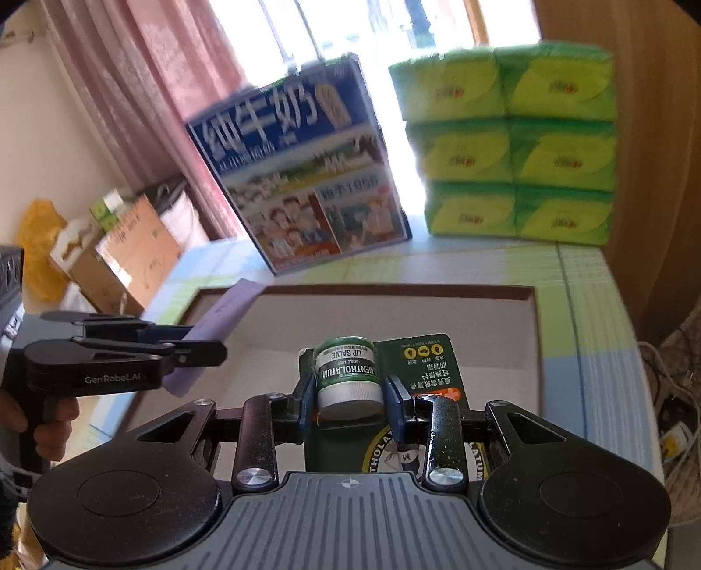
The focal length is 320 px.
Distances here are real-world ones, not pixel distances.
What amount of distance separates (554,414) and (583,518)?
0.261 m

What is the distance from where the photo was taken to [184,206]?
1379 millimetres

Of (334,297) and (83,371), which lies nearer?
(83,371)

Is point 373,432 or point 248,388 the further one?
point 248,388

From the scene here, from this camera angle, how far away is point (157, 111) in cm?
114.1

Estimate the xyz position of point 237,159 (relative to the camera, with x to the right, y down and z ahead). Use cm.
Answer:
(-14.1, -18.1, 36.9)

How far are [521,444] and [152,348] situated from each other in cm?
19.1

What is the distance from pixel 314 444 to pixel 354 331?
197 millimetres

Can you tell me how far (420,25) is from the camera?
1.216m

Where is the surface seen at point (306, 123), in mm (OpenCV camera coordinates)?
(-50, -210, 341)

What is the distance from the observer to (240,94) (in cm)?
30.9

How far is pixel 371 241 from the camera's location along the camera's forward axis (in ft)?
1.546

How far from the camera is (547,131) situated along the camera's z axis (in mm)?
275

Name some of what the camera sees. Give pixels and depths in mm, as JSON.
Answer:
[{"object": "box", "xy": [532, 351], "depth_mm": 196}, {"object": "salve", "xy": [346, 373], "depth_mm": 125}]

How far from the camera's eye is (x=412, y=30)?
1.253m

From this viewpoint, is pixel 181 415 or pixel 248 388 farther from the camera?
pixel 248 388

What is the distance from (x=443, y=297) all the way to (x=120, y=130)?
1.992 metres

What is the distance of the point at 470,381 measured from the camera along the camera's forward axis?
0.972 ft
